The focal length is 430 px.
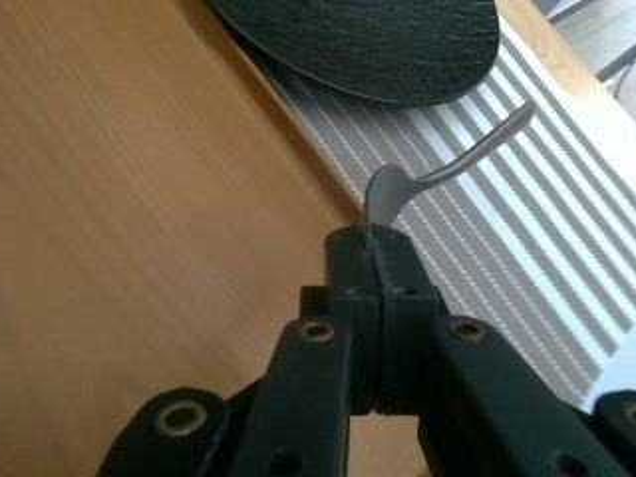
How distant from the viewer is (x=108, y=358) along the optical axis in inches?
6.04

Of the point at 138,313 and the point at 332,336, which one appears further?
the point at 138,313

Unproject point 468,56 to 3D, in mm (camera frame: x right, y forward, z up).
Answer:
(94, 269, 114)

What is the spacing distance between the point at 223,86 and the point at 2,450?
0.17 m

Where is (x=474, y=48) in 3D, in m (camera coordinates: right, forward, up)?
(0.100, 0.274, 0.122)

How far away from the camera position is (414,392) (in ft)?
0.27

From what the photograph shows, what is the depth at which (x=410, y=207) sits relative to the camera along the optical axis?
0.23 m

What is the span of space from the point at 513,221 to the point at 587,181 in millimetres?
84

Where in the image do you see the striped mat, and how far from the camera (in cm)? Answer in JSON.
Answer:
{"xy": [543, 227], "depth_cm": 25.5}

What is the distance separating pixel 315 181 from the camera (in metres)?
0.21

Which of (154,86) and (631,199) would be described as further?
(631,199)

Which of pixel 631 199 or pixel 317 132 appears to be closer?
pixel 317 132

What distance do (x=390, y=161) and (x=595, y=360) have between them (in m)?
0.15

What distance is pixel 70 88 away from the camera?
0.614 feet

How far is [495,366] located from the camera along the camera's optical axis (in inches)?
2.54

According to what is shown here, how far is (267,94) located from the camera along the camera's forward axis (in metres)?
0.21

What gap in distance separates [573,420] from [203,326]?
5.43 inches

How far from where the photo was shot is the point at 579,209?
0.896 feet
